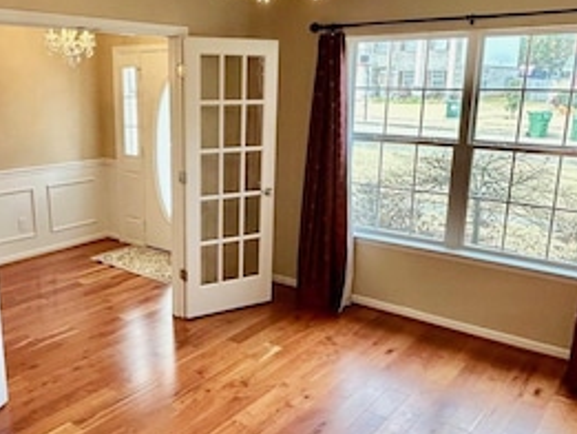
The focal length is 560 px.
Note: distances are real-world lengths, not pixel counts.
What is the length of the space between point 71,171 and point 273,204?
7.67 feet

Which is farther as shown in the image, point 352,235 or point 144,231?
point 144,231

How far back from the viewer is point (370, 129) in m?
4.12

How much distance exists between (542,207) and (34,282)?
3.78 meters

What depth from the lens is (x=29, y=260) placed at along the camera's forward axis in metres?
4.98

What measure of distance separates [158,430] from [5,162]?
10.7 ft

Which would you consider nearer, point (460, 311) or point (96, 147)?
point (460, 311)

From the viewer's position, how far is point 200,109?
360cm

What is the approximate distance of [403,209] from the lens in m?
4.12

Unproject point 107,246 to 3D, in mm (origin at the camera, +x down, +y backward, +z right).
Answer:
(305, -5506, -1892)

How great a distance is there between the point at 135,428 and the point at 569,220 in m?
2.75

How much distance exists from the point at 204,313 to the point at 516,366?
6.50ft

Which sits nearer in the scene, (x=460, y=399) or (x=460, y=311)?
(x=460, y=399)

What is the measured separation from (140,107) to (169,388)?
315 centimetres

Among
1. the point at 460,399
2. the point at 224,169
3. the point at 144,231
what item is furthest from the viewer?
the point at 144,231

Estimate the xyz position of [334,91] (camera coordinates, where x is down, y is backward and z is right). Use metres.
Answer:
(-0.85, -3.89, 0.27)

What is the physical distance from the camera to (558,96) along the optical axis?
349 cm

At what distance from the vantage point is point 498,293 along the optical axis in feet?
12.4

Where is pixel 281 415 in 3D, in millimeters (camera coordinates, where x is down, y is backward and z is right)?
(1000, -2856, -63)

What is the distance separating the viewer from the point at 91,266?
16.1 ft

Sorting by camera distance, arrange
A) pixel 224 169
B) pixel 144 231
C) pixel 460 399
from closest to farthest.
pixel 460 399
pixel 224 169
pixel 144 231

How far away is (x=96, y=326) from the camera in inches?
146

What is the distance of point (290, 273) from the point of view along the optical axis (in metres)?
4.62
